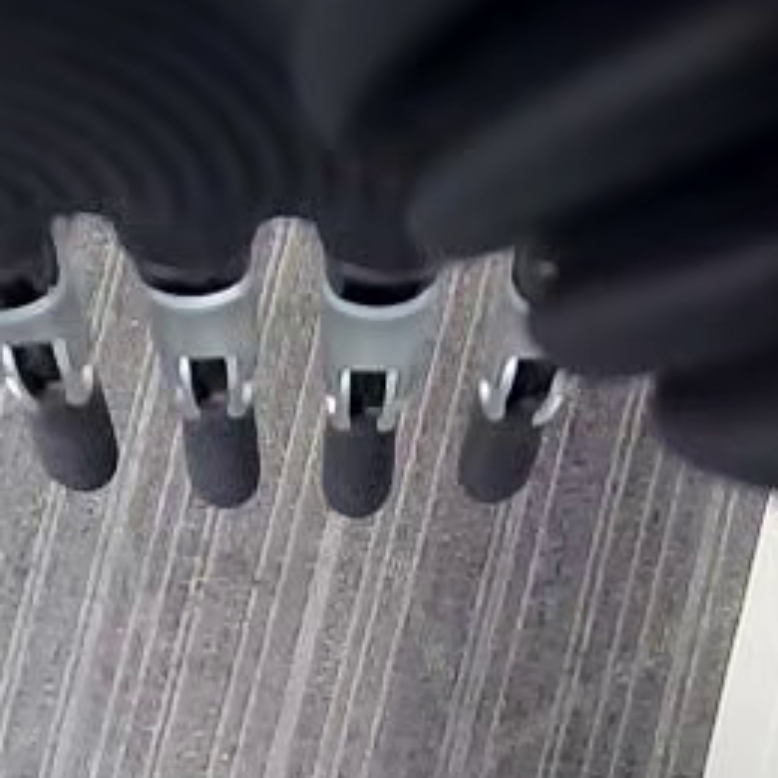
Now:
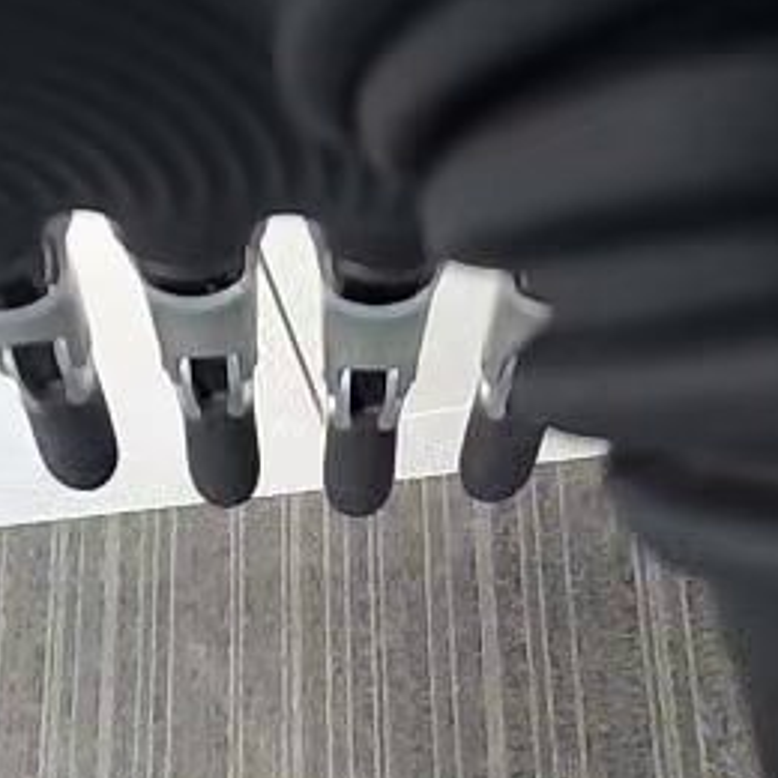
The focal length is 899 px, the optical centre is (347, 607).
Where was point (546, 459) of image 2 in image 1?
hidden
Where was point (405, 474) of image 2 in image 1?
hidden
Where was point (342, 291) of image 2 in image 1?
on the gripper
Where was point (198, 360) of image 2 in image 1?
on the gripper
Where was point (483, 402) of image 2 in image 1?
on the gripper
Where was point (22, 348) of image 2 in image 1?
on the gripper
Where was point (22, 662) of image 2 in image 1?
out of view
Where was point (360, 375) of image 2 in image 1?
on the gripper
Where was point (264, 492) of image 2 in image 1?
hidden
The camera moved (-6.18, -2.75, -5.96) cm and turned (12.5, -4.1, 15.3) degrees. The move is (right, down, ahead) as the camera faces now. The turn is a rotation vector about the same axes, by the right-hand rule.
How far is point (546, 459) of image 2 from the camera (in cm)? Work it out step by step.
Match in image 1: hidden, so can't triangulate
Depth ≈ 70.0 cm
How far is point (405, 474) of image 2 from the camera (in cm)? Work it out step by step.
Match in image 1: hidden, so can't triangulate
Depth ≈ 71.9 cm
